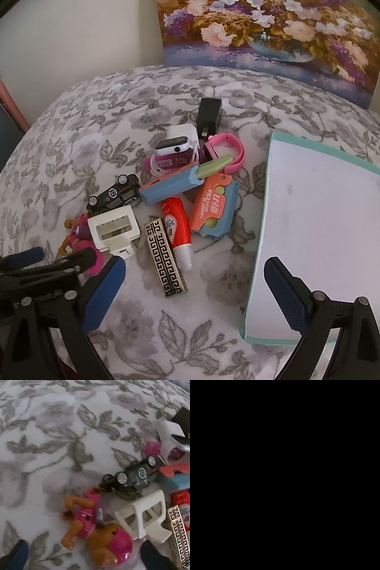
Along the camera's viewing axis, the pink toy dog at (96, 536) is 12 centimetres out.
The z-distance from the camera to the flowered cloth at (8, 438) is 17 centimetres.
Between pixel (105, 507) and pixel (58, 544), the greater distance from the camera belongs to pixel (105, 507).
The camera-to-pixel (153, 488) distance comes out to 17 centimetres.
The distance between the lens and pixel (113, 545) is 11 centimetres.
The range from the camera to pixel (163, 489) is 18 centimetres.
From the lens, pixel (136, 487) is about 15 centimetres away.
